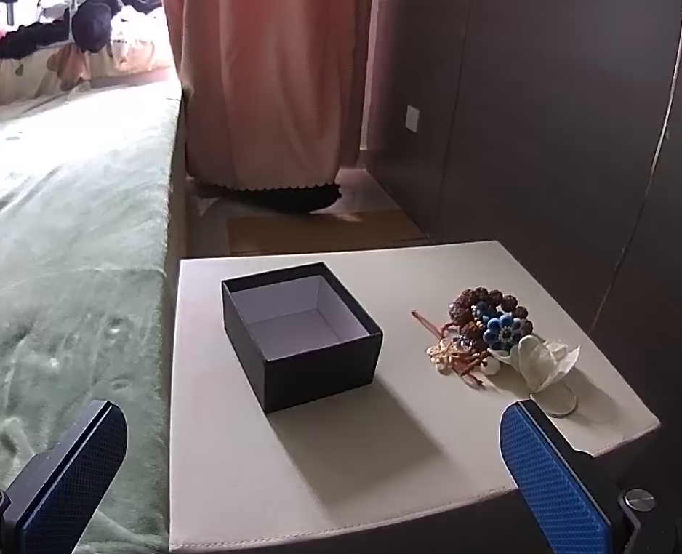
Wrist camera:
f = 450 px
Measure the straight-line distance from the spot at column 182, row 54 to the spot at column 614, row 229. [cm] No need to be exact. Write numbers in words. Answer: one hundred forty-one centimetres
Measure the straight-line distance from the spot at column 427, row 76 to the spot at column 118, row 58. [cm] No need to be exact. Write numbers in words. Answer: one hundred twenty-one centimetres
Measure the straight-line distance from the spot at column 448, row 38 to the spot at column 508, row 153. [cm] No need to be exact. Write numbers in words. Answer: forty-eight centimetres
